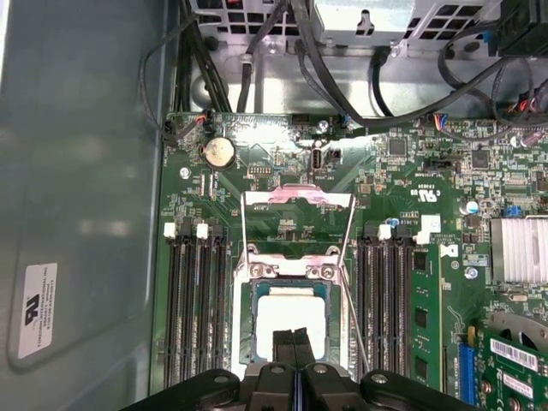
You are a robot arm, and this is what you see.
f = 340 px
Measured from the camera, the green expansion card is 22 cm away.
